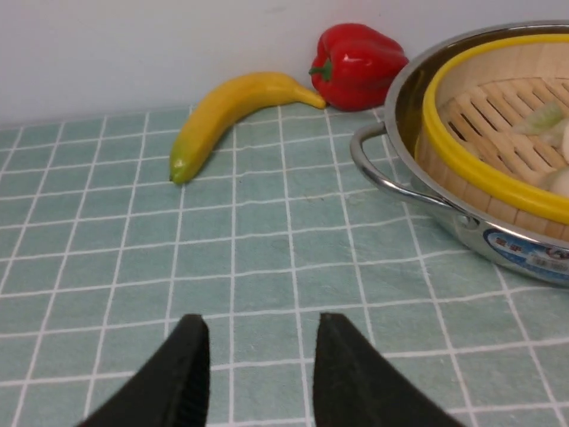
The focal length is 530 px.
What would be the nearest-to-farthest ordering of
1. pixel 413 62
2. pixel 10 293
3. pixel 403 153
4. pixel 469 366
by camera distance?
pixel 469 366 < pixel 403 153 < pixel 10 293 < pixel 413 62

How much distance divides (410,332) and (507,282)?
7.8cm

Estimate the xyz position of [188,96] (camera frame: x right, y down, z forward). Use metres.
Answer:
(-0.104, -0.126, 0.574)

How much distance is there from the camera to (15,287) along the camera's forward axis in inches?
16.13

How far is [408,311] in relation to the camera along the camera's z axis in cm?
36.7

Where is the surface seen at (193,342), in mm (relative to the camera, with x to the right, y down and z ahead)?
(-17, 24, 98)

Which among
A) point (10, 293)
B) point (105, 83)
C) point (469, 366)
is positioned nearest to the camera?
point (469, 366)

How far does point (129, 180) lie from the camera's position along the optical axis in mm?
492

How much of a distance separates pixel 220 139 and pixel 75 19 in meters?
0.177

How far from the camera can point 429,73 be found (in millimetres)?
458

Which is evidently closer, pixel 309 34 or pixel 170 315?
pixel 170 315

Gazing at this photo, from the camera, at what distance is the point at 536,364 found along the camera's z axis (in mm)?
335

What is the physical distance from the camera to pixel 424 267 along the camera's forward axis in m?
0.393

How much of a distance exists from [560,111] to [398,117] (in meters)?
0.120

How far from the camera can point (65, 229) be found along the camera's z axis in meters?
0.451

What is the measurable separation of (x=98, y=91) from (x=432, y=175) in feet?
1.191

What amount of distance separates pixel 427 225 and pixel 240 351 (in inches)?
6.87

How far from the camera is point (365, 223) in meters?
0.428

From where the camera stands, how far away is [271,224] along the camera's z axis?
1.429 feet

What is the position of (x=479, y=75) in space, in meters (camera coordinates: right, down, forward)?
(0.165, -0.118, 0.472)

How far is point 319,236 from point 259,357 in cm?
11.4

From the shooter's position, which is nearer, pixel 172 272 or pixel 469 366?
pixel 469 366

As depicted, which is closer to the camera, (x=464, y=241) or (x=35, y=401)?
(x=35, y=401)
